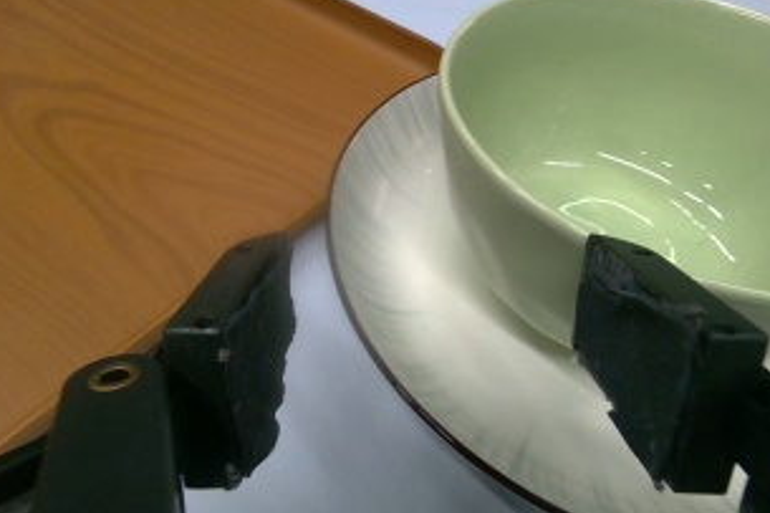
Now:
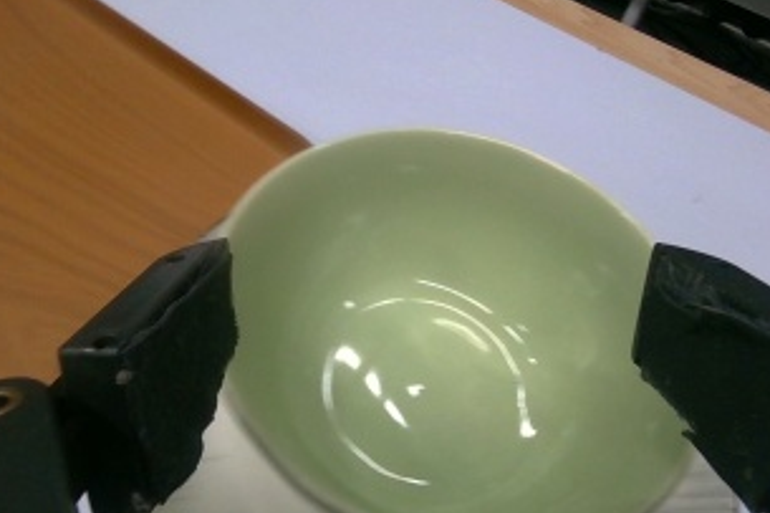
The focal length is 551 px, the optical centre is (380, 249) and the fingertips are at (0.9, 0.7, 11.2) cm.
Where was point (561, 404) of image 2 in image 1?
[760, 249]
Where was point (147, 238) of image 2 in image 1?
[298, 135]
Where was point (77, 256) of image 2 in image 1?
[235, 150]
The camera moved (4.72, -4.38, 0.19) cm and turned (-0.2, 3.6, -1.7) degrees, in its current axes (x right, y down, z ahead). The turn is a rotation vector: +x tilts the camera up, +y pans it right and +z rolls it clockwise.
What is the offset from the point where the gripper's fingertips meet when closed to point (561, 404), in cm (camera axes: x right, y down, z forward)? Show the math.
Match in image 1: (760, 249)
Lens distortion: small
With the camera's turn undone = (760, 249) rotated by (0.2, -3.6, 1.7) degrees = (711, 257)
Parallax in x = 711 − 561 = 150 px
Pixels from centre = 711 − 380 = 331 px
Depth = (focal length × move right − pixels from centre × move ahead) / parallax = (551 × 4.72 − 331 × 0.19) / 150 = (2600.72 − 62.89) / 150 = 2537.83 / 150 = 16.9 cm
Right of the camera = (x − centre x) × depth / focal length = (561 − 380) × 16.9 / 551 = 5.6 cm
Down from the camera = (y − centre y) × depth / focal length = (404 − 249) × 16.9 / 551 = 4.8 cm
Offset = (right, down, depth) − fingertips = (5.6, 4.8, 16.9) − (0.9, 0.7, 11.2) = (4.7, 4.1, 5.7) cm
Is that point where the fingertips would close? no
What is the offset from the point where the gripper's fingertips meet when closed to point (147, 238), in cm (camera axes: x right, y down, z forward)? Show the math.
Match in image 1: (298, 135)
Lens distortion: small
With the camera's turn undone = (298, 135) rotated by (0.2, -3.6, 1.7) degrees = (266, 129)
Parallax in x = 266 − 147 = 119 px
Pixels from centre = 266 − 380 = -114 px
Depth = (focal length × move right − pixels from centre × move ahead) / parallax = (551 × 4.72 − (-114) × 0.19) / 119 = (2600.72 − (-21.66)) / 119 = 2622.38 / 119 = 22.0 cm
Right of the camera = (x − centre x) × depth / focal length = (147 − 380) × 22.0 / 551 = -9.3 cm
Down from the camera = (y − centre y) × depth / focal length = (238 − 249) × 22.0 / 551 = -0.4 cm
Offset = (right, down, depth) − fingertips = (-9.3, -0.4, 22.0) − (0.9, 0.7, 11.2) = (-10.2, -1.1, 10.8) cm
Is that point where the fingertips would close? no
